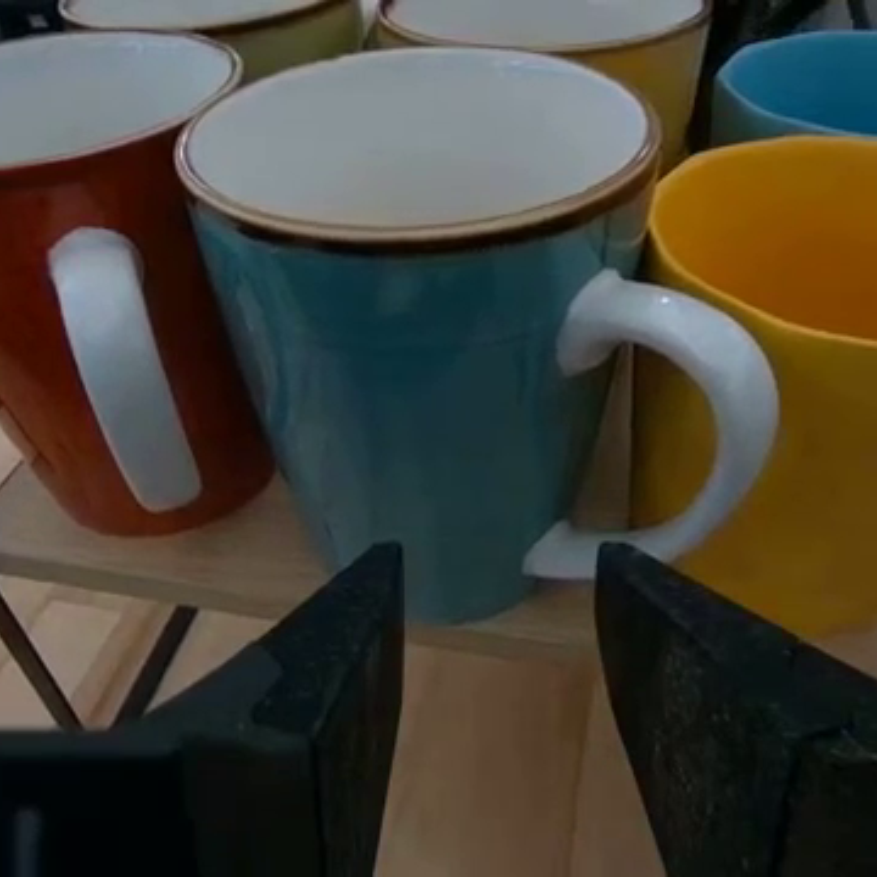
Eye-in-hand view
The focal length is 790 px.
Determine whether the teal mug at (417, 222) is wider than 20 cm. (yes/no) No.
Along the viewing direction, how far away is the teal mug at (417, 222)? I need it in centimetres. Around 12.5 cm.
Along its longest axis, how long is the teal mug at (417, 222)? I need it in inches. around 5.1 in
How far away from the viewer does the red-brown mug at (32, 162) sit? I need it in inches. It's about 5.9 in away.
